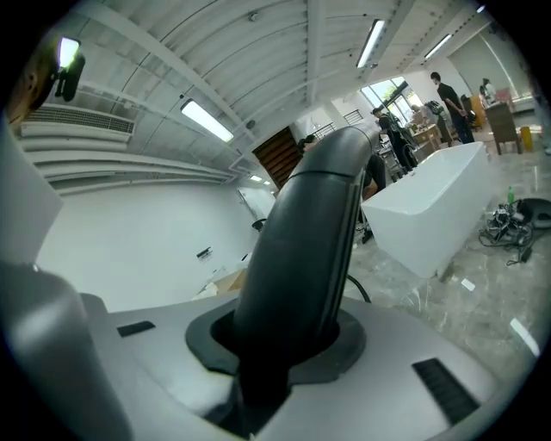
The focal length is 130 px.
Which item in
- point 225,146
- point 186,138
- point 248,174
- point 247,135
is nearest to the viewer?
point 186,138

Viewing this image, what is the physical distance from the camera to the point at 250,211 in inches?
184.76

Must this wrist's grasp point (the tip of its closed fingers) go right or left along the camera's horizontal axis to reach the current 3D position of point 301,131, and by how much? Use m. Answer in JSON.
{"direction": "right", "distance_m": 0.629}

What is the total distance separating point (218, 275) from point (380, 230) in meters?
2.119

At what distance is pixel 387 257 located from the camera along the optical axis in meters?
1.070

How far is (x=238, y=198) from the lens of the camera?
4.424m

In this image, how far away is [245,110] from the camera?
198.5 cm

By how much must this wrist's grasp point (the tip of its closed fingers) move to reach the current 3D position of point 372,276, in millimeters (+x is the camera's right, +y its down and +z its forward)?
(894, 459, 904)

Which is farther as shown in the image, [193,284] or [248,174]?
[248,174]

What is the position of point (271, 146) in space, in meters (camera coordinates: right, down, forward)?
(-0.179, -2.225, 3.518)

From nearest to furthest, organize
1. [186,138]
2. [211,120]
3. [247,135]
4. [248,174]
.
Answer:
[211,120], [186,138], [247,135], [248,174]

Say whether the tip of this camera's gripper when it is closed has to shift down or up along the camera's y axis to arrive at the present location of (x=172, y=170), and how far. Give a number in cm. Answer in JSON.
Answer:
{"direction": "up", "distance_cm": 94.1}

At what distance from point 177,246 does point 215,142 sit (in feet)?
7.134

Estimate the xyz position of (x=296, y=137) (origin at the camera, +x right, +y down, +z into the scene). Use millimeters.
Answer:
(569, -2562, 3496)

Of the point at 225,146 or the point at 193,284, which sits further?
the point at 225,146

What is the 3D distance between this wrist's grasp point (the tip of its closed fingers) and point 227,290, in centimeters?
120.7

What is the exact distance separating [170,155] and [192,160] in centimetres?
59.5

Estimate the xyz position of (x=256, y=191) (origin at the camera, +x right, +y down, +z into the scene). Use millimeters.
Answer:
(-1041, -1544, 6400)

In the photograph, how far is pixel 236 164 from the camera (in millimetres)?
3381

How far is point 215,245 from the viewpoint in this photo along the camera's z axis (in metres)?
2.363

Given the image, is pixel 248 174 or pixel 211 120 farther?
pixel 248 174

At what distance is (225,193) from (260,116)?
7.645 feet

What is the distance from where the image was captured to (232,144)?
9.151 ft

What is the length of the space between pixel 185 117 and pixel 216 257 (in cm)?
233.8

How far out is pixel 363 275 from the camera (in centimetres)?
110.5

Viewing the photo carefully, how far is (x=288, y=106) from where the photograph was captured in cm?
248.0

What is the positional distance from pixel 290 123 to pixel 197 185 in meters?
2.799
